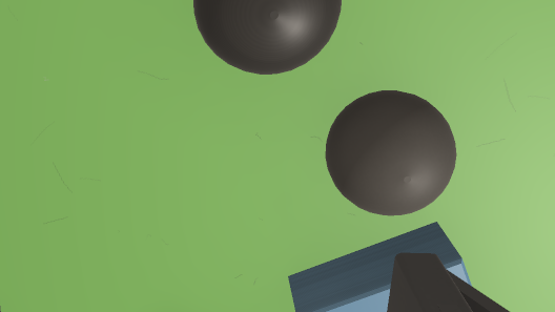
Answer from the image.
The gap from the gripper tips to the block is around 127 mm.
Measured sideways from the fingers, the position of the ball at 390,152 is 56 mm to the right.
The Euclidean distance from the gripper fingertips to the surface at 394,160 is 100 mm.
